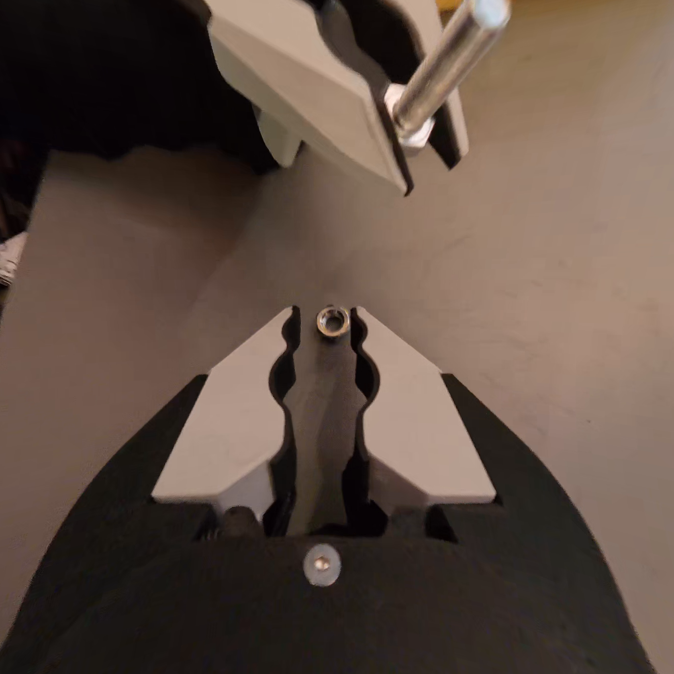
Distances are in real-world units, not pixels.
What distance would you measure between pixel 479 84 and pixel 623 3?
4.03 inches

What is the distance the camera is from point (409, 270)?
0.577ft

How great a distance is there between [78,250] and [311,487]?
205 millimetres

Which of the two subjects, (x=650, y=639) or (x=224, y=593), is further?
(x=650, y=639)

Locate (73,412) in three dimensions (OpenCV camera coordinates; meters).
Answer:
(-0.145, 0.041, 0.172)

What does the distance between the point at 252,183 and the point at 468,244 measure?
0.135 metres

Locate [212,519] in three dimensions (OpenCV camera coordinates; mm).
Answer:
(-24, 35, 61)

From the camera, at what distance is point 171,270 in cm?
19.1

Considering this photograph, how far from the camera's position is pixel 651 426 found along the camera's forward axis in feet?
0.473

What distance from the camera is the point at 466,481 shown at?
0.066 m

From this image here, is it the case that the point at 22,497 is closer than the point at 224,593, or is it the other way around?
the point at 224,593

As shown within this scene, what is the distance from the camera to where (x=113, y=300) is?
0.189 m

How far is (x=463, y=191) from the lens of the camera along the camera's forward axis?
185 millimetres

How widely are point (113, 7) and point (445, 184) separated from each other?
0.190 m

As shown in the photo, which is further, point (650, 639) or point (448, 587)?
point (650, 639)

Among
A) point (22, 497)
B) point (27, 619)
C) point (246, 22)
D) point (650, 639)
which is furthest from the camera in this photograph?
point (22, 497)

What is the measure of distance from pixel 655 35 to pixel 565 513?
291 millimetres

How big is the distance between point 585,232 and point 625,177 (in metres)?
0.040

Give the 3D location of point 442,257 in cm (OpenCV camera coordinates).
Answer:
(5.6, -4.3, 17.6)

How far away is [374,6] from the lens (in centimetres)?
9.2

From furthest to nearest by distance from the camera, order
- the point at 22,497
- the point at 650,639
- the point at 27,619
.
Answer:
the point at 22,497
the point at 650,639
the point at 27,619

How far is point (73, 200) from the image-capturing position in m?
0.213

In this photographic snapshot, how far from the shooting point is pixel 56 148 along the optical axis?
0.738 feet
